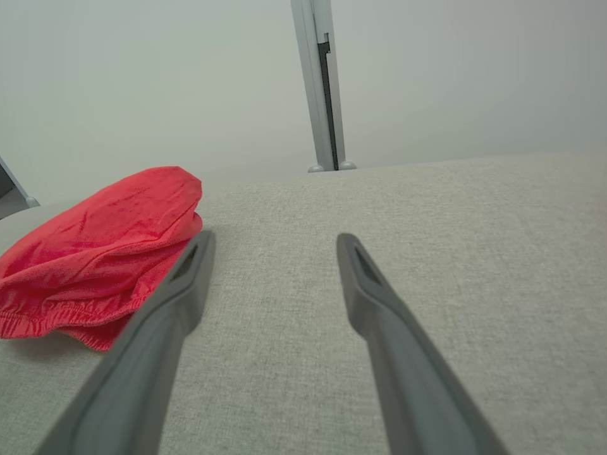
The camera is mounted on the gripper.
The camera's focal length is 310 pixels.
### Looking at this photo, what's the depth of the surface at <356, 167>, in metres? Leave out the unit.
0.701

### Looking at this photo, what's the depth of the surface at <583, 282>, in metres? Leave out the unit.
0.205

### Looking at this photo, what's the depth of the surface at <316, 77>, in metres? Leave out the unit.
0.607

### Looking at this photo, what's the depth of the surface at <521, 304>, in metres? Leave out the unit.
0.198

### Looking at this photo, what's the depth of the surface at <66, 60>, in metres? Leave out the unit.
0.638

### Looking at this photo, what's the depth of the surface at <238, 99>, in metres? Leave out the unit.
0.645

